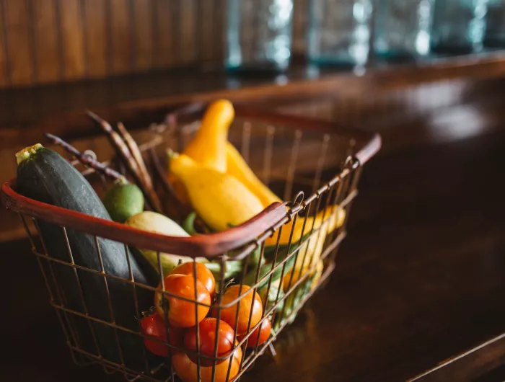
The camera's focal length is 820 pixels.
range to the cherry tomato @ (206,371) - 70.6 cm
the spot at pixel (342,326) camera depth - 87.1 cm
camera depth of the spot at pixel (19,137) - 89.9 cm
